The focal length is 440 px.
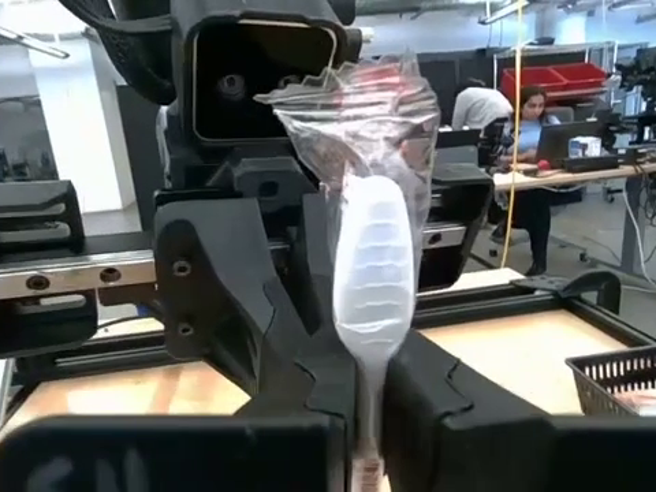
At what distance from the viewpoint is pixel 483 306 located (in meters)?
0.630

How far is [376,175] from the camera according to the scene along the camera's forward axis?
86 millimetres

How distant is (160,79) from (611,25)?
5.578 metres

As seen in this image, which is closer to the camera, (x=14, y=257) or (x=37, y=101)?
(x=14, y=257)

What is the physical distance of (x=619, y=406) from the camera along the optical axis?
0.353 metres

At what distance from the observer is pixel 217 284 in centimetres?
12.7

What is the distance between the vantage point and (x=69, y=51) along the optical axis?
14.775 ft

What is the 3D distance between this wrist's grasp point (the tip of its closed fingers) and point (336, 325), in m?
0.028

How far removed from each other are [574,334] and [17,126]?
5.579 m

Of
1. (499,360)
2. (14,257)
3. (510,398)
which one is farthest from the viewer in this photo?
(499,360)

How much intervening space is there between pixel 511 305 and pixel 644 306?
2310 millimetres

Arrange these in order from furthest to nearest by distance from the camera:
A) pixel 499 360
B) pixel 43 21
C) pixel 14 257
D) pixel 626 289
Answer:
pixel 43 21 → pixel 626 289 → pixel 499 360 → pixel 14 257

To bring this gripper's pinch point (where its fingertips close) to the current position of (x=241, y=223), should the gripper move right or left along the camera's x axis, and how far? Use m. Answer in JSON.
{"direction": "left", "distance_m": 0.033}

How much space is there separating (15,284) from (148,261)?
3.9 cm

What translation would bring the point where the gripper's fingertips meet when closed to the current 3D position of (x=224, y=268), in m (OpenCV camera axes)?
(-0.036, -0.012, 0.015)

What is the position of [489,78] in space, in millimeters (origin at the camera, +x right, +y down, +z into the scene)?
(1665, -1726, 4599)

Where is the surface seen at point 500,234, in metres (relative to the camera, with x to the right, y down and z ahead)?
(1.210, -0.081, 3.139)

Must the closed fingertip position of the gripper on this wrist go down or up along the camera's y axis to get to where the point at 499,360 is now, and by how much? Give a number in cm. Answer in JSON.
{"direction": "down", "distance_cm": 11.7}

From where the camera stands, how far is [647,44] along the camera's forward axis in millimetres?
4451

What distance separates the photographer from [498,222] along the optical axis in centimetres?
304.1

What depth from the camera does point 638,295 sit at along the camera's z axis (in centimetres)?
254.6

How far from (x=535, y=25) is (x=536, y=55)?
12.21 inches

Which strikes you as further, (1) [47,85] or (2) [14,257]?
(1) [47,85]

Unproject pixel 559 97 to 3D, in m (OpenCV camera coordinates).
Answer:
(1.834, -1.176, 3.547)

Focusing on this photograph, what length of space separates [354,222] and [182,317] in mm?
78

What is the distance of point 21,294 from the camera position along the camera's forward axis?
13.1cm

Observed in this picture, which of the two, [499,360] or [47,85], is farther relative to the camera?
[47,85]
